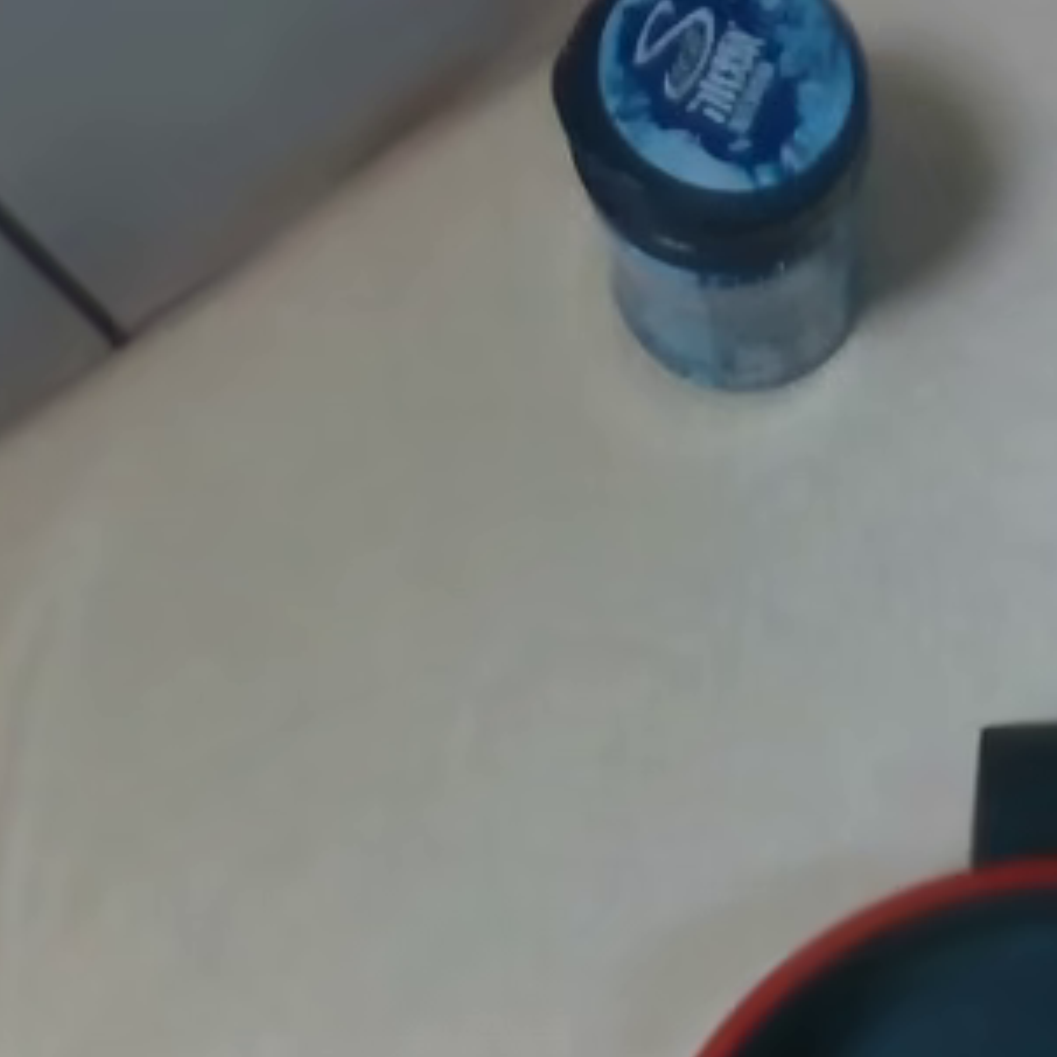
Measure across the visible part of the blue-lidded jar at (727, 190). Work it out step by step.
Actual size ~ 4.2 cm
Opposite edges: (589, 190), (855, 190)
Size in the image = 855 - 589 = 266 px
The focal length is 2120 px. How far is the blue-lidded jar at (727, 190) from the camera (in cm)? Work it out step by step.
Distance from the camera = focal length * actual size / size in the image = 2120 * 4.2 / 266 = 33.5 cm
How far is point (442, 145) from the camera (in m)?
0.428
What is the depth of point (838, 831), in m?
0.413
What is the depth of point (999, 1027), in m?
0.406
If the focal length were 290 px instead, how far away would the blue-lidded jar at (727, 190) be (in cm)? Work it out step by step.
Distance from the camera = focal length * actual size / size in the image = 290 * 4.2 / 266 = 4.6 cm
